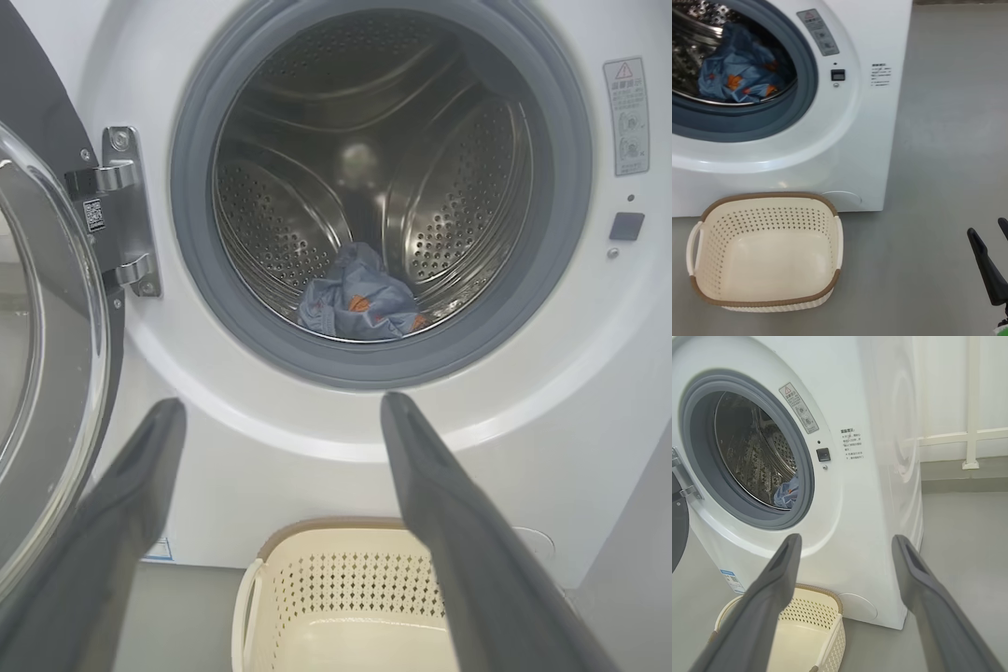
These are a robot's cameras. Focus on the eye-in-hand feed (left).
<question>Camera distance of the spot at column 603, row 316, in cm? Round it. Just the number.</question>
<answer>41</answer>
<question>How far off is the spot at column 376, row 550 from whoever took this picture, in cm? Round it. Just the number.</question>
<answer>53</answer>
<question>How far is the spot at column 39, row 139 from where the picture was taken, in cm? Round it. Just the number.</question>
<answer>25</answer>
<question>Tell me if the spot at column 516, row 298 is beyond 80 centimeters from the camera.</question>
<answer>no</answer>
